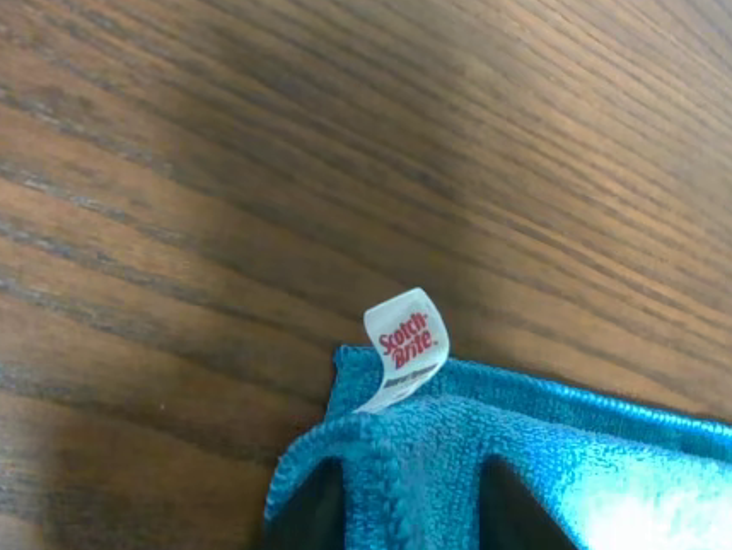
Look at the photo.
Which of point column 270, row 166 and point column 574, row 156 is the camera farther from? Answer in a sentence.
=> Of point column 270, row 166 and point column 574, row 156, the one with the larger depth is point column 574, row 156.
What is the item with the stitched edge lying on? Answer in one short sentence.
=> The blue cloth is lying on a brown wood-grain surface.
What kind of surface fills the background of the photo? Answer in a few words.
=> A brown wood-grain surface
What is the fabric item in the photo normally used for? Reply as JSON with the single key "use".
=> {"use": "wiping and cleaning surfaces"}
